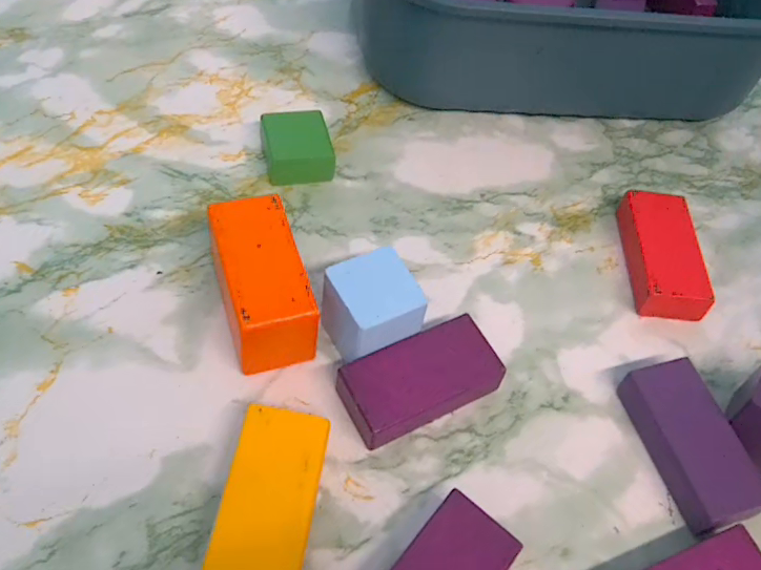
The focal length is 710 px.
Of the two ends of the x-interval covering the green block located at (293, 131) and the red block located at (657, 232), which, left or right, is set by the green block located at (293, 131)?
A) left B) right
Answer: A)
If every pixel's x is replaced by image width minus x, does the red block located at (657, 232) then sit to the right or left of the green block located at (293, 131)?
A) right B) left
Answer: B)
